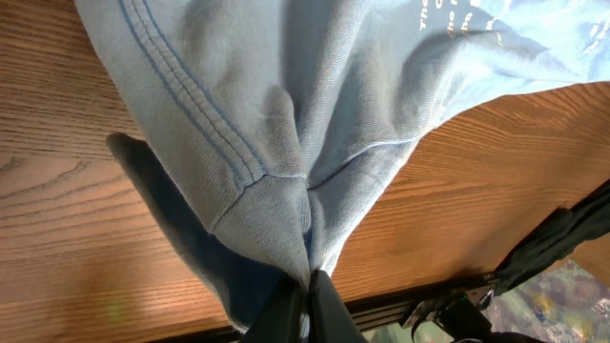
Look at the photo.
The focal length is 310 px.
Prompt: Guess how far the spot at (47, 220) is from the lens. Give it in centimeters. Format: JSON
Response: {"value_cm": 19.7}

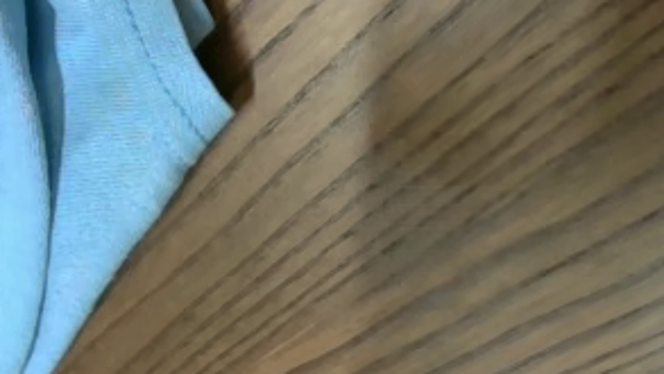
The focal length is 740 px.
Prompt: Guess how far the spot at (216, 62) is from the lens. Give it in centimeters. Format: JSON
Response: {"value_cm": 16.5}

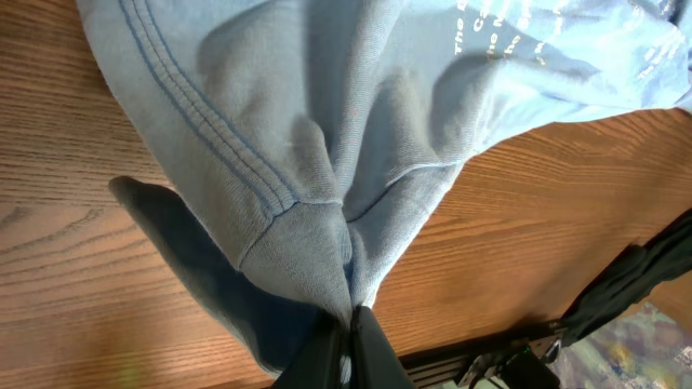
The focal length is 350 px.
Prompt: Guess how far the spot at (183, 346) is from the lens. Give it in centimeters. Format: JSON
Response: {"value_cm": 27.1}

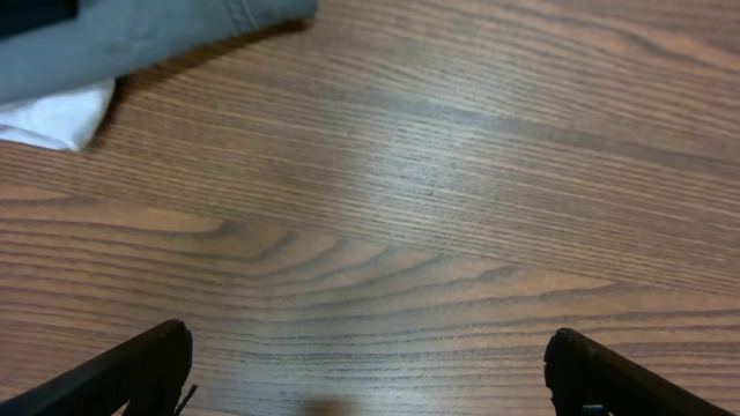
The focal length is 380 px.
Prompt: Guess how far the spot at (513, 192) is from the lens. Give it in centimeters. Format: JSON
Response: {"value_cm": 23.6}

